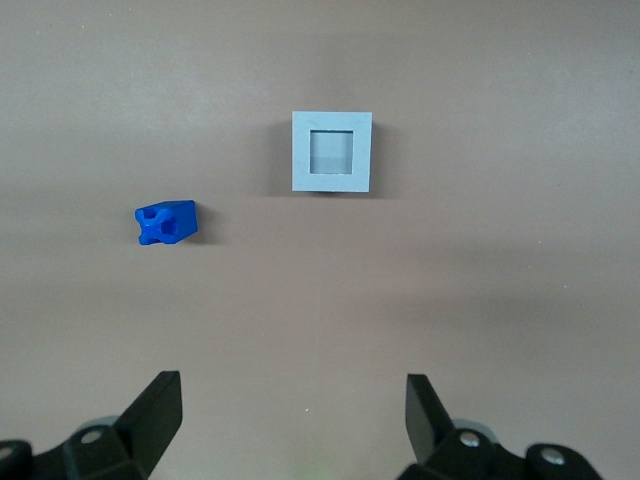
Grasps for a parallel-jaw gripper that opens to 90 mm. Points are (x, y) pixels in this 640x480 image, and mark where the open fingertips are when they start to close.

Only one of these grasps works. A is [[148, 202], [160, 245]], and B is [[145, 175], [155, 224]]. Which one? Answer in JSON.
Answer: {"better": "A", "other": "finger_hits_object"}

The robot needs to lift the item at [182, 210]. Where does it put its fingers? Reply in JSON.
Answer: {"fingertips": [[156, 199], [166, 246]]}

